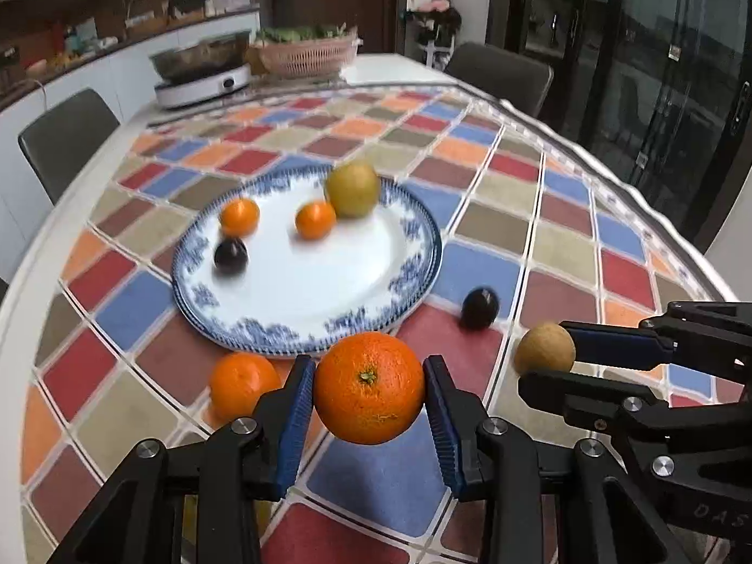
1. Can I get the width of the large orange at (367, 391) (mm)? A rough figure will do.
37mm
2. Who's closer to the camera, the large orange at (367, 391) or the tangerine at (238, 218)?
The large orange
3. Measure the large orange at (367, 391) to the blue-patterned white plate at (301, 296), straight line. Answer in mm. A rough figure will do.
140mm
